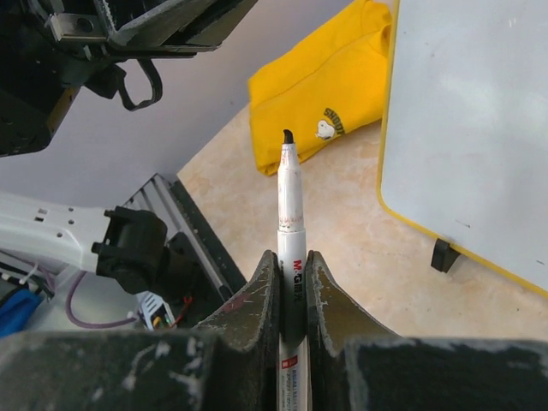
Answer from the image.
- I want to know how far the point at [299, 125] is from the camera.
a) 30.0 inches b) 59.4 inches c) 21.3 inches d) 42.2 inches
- c)
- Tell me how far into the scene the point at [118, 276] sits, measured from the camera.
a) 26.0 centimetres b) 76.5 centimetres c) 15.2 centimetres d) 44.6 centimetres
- d)
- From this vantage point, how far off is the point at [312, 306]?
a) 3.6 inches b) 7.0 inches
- a)
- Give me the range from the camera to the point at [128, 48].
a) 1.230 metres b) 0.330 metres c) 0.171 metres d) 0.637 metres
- c)
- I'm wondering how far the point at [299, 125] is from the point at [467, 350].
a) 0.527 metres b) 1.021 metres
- a)
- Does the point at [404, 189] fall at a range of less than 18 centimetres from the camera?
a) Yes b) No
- b)
